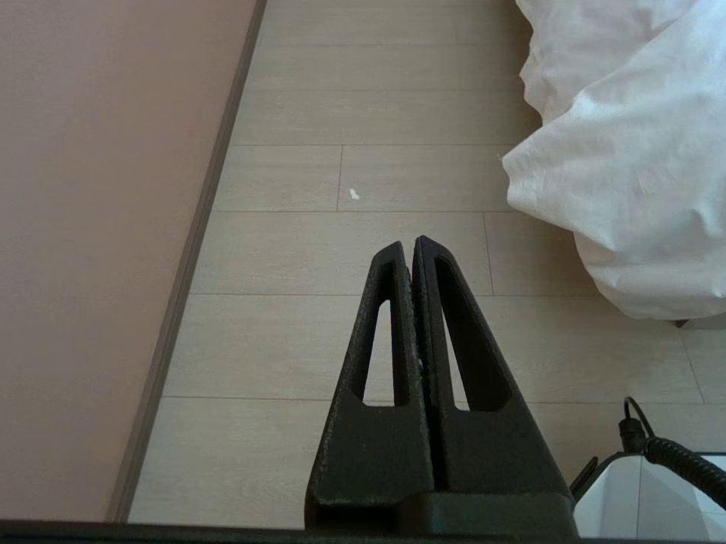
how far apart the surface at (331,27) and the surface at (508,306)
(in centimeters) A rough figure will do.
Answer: 97 centimeters or so.
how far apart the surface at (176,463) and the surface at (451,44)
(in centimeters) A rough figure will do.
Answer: 119 centimeters or so.
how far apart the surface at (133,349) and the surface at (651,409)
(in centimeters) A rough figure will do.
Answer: 79 centimeters or so.
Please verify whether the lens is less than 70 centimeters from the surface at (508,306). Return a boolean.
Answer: false
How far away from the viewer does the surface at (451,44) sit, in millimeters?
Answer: Roughly 1325 millimeters from the viewpoint.
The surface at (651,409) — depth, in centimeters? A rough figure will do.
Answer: Maybe 75 centimeters.
